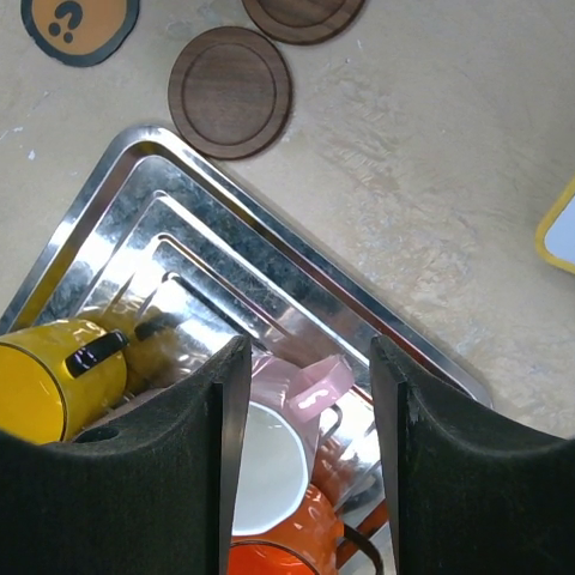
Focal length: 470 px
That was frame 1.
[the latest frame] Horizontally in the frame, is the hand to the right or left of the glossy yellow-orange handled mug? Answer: right
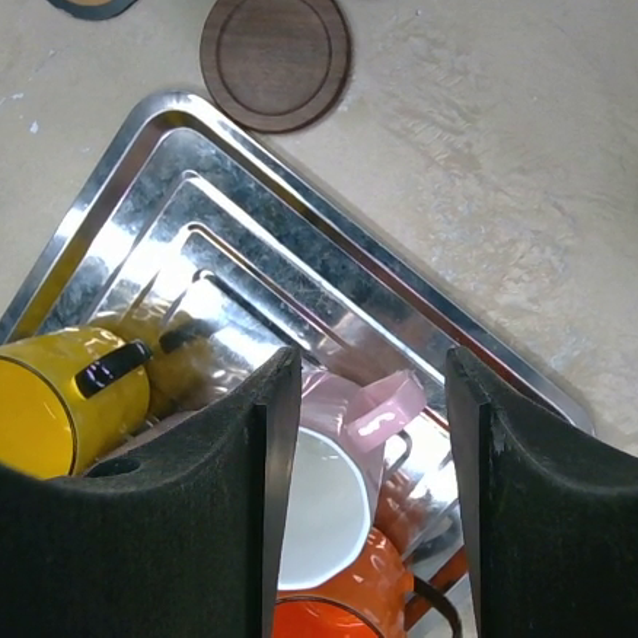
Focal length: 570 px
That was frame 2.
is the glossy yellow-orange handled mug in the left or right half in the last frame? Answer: left
